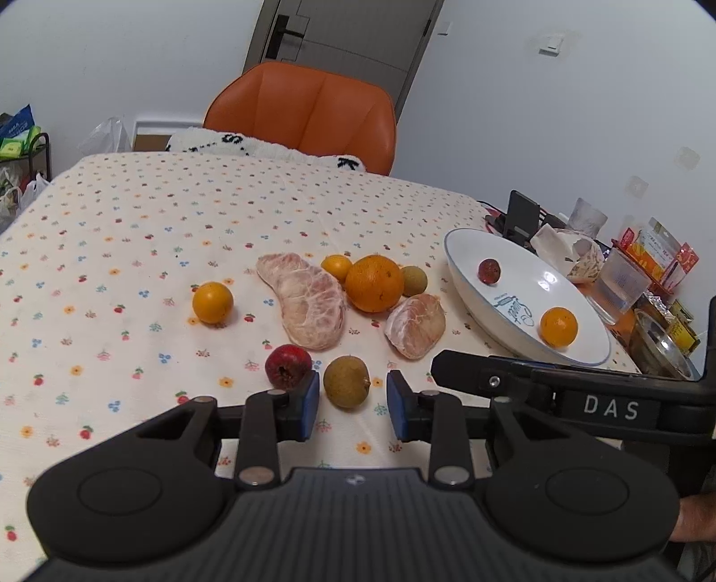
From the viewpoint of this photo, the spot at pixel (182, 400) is 0.146 metres away.
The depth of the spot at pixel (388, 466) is 0.154 metres.
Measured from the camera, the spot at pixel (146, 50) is 0.962 metres away.
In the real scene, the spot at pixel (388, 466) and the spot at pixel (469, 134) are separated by 1.417 metres, point to point.
